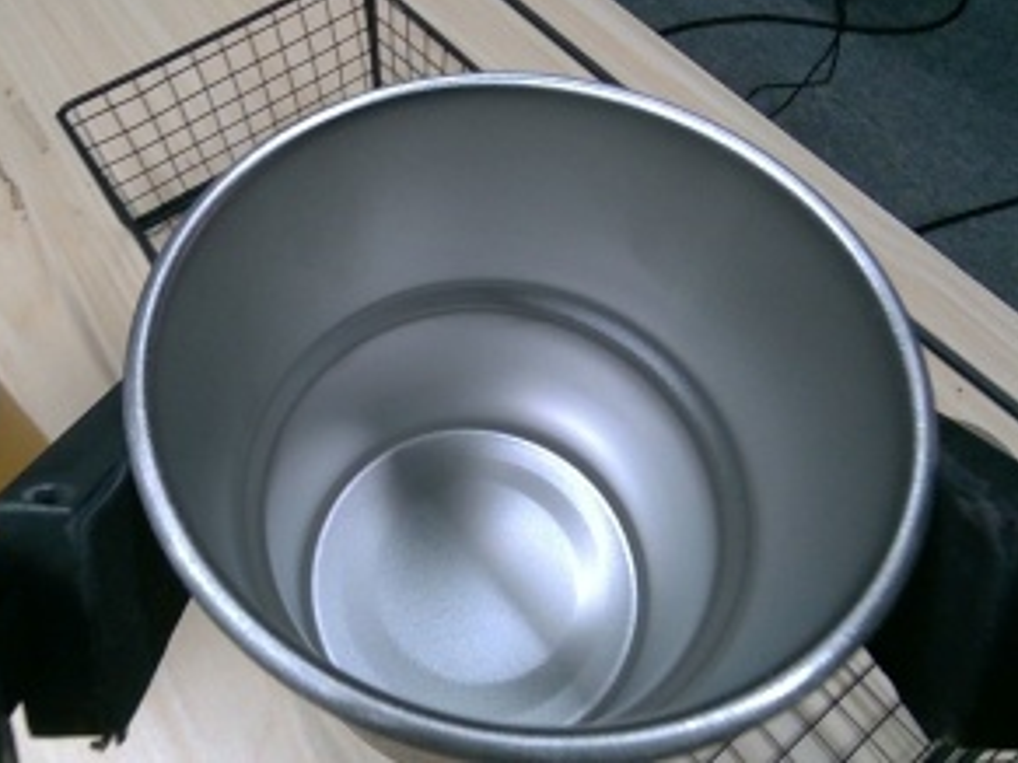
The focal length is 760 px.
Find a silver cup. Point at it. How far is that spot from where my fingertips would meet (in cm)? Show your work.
Where the fingertips would meet: at (482, 387), depth: about 11.2 cm
Silver cup: at (529, 414), depth: about 12.3 cm
Ahead = object depth - fingertip depth = 12.3 - 11.2 = 1.1 cm
Right of the fingertips: about 0.9 cm
Down from the fingertips: about 0.5 cm
Distance = sqrt(ahead^2 + right^2 + down^2) = sqrt(1.1^2 + 0.9^2 + 0.5^2) = 1.5 cm
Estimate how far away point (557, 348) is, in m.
0.114
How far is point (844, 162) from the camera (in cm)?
123.5
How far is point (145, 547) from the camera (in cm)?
7.4
